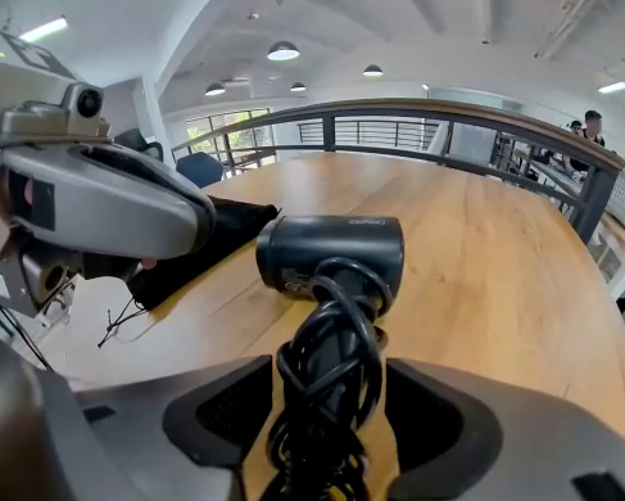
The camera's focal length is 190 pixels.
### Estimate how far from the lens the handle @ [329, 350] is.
approx. 9.7cm

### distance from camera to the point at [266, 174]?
approx. 61.3cm

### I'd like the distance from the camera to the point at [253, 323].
approx. 16.3cm

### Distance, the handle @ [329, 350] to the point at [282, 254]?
approx. 7.3cm

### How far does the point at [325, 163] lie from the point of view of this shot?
approx. 65.1cm

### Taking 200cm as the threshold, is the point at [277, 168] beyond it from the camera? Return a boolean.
false

